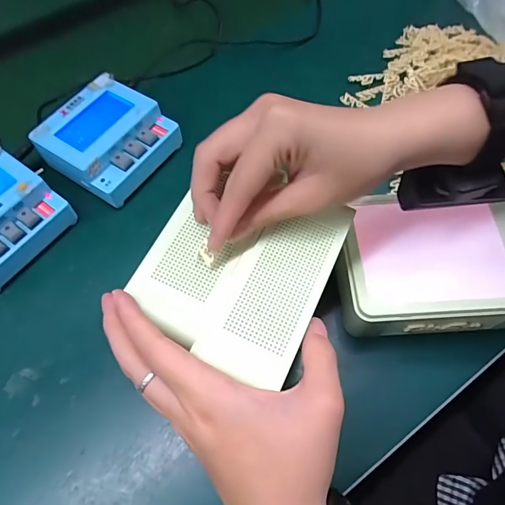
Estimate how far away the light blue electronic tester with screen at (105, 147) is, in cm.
38.7
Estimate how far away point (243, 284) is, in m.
0.229
